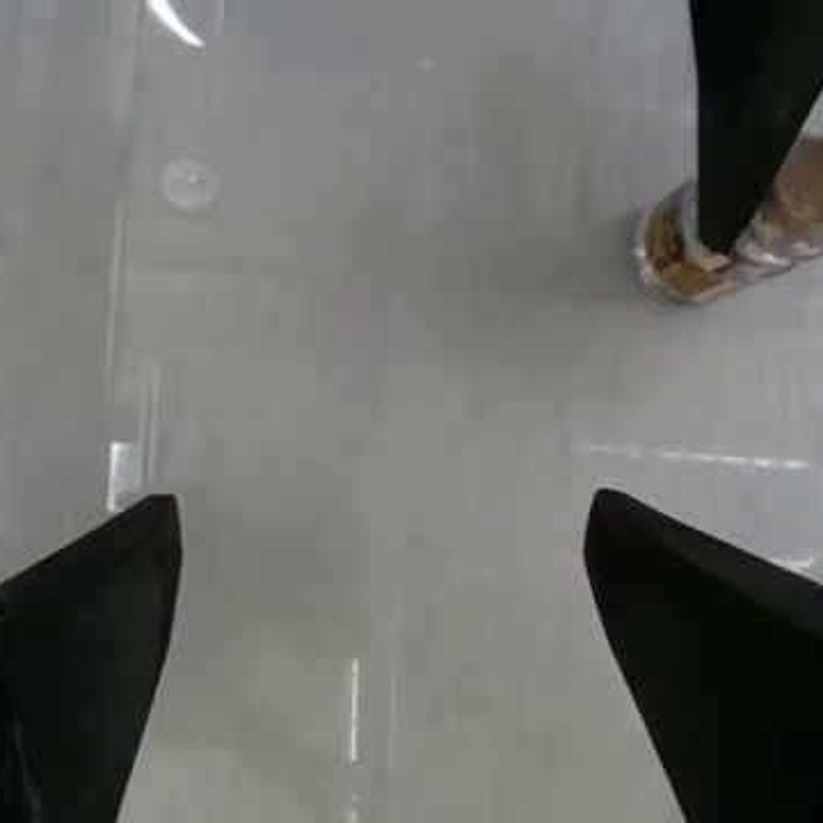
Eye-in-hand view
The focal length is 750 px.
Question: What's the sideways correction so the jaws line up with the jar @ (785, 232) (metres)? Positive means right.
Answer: 0.120

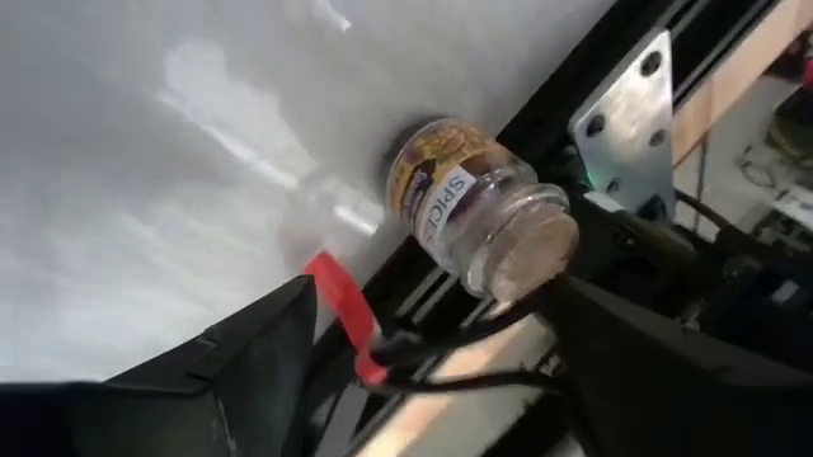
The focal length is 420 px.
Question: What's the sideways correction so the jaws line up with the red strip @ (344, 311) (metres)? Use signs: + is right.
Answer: -0.029

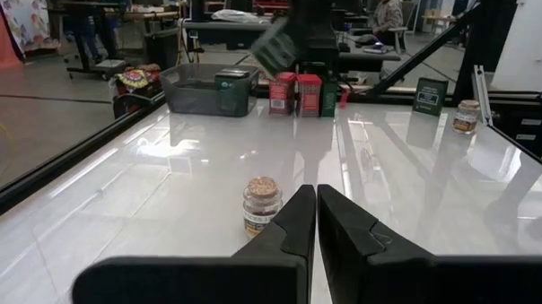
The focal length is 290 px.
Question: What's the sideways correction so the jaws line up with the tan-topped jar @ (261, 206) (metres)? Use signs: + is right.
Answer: -0.037

